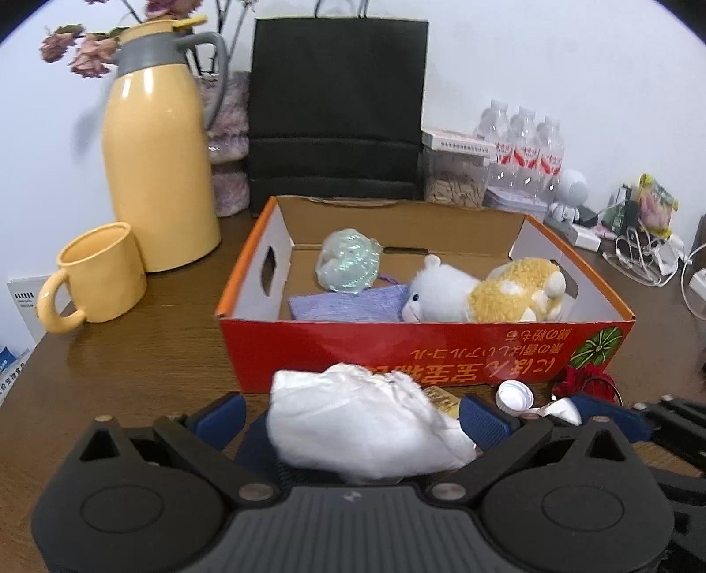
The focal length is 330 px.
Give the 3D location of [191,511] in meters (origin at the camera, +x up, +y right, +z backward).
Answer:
(-0.037, -0.031, -0.049)

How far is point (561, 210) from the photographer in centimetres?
55.9

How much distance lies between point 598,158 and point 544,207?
287 millimetres

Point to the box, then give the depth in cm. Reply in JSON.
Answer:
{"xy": [424, 348], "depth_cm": 20.2}

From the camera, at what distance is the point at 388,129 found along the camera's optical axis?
41.5cm

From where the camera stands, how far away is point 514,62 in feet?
1.36

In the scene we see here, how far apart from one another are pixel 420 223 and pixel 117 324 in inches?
14.40

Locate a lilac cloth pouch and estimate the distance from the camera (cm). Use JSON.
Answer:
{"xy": [349, 304], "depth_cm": 30.2}

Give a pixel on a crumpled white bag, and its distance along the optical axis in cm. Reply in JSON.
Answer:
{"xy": [366, 428], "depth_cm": 15.5}

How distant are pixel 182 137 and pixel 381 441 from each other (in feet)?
1.16

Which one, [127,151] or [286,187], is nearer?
[127,151]

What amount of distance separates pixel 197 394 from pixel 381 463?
0.502 ft

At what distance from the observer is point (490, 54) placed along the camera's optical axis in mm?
411

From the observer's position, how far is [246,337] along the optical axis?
0.19 m

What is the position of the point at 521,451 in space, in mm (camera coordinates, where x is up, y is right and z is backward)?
(-35, 44, -73)

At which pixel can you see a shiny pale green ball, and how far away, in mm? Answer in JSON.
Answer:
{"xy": [349, 267], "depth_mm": 307}

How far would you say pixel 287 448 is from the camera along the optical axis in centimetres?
14.0

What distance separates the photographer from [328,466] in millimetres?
139

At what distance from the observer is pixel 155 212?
12.10 inches

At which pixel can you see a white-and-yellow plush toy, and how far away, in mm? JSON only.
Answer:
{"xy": [486, 293], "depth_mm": 225}

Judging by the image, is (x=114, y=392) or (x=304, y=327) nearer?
(x=304, y=327)
